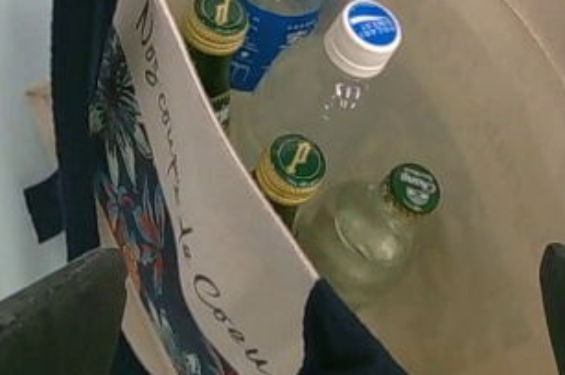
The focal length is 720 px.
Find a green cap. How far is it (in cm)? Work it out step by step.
Location: (413, 186)
Edge pixels: (383, 189), (438, 189)
Size in pixels = 438 − 383 = 55 px
True size ≈ 2.7 cm
Distance = focal length × true size / size in pixels = 720 × 2.7 / 55 = 35.3 cm
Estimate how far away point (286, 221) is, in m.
0.317
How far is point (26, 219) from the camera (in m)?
0.427
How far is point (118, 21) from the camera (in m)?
0.267
